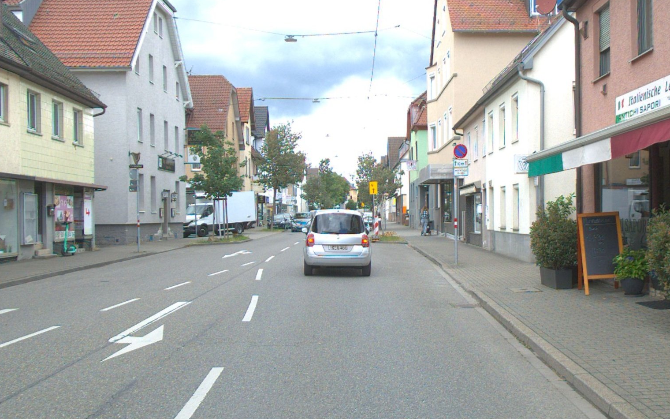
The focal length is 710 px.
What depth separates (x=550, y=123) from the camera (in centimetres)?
1936

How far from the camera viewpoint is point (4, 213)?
23.2m

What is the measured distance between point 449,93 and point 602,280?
80.8 ft

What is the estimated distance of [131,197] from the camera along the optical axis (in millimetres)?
34414

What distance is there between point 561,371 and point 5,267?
1830 cm

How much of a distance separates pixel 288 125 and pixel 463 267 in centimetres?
4499

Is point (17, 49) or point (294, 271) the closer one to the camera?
point (294, 271)

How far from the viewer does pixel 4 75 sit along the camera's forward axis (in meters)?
22.4

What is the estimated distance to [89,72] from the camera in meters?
34.2

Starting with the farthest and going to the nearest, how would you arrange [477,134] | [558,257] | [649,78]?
1. [477,134]
2. [558,257]
3. [649,78]

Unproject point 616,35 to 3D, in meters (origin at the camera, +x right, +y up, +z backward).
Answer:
(5.21, 3.07, -12.91)

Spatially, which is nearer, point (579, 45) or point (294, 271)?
point (579, 45)

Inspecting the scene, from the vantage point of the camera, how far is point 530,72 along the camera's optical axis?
19.4 m

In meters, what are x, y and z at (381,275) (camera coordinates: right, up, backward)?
(1.16, -1.56, -17.55)

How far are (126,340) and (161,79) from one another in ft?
109

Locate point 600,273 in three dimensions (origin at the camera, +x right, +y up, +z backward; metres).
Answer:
(4.59, -1.05, -12.07)

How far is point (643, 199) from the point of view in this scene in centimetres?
1266

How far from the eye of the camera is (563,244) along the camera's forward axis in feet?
42.5

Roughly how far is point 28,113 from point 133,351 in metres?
18.8

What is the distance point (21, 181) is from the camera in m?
23.4

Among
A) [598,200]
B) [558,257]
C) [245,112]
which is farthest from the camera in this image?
[245,112]

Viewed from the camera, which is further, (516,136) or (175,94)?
(175,94)

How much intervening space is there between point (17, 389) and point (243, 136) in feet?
198
